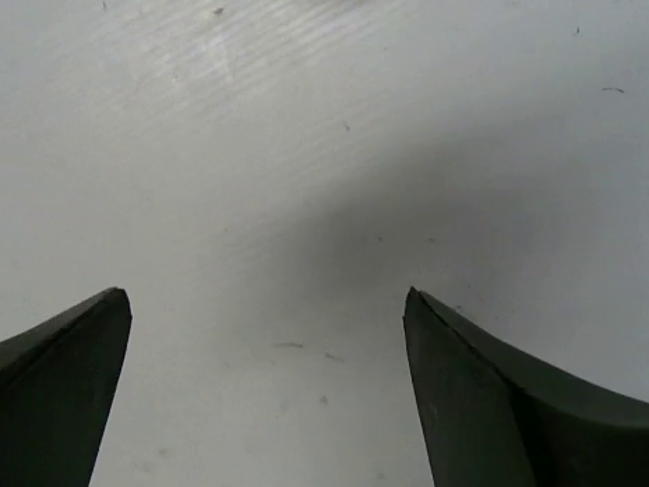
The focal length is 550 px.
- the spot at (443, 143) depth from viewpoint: 10 in
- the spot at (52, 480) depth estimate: 4 in
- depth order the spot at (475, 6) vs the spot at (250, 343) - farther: the spot at (250, 343)
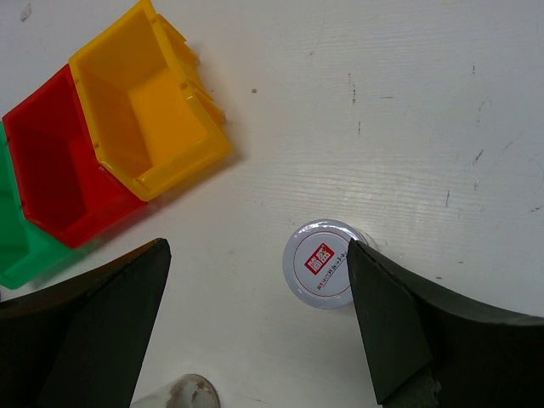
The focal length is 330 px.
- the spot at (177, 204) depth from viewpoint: 15 in
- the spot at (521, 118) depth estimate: 11 in
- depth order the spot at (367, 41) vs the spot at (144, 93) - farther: the spot at (144, 93)
